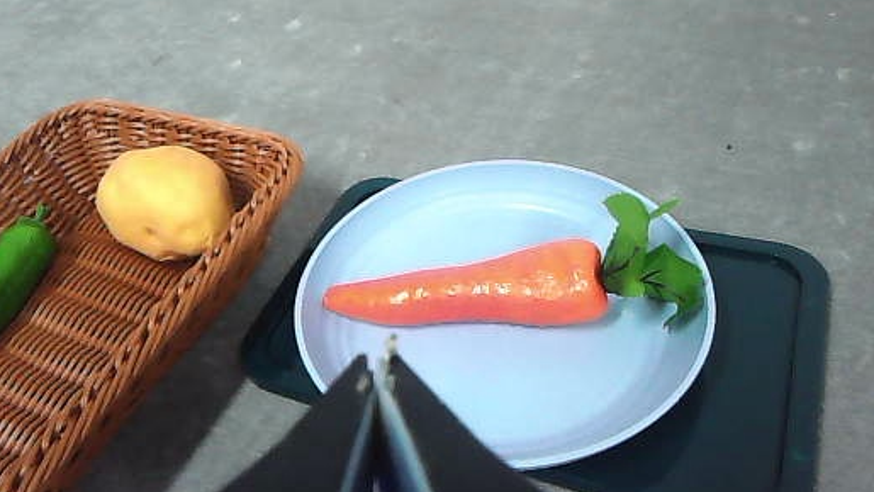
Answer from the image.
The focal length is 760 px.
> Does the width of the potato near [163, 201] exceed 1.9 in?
yep
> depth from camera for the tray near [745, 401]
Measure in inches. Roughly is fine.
about 13 in
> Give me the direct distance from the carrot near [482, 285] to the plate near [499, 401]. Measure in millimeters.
about 55 mm
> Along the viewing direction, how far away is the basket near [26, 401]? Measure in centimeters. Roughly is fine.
about 39 cm
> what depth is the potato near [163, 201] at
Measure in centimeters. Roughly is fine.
about 40 cm
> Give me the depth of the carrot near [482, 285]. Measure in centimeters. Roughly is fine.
about 37 cm
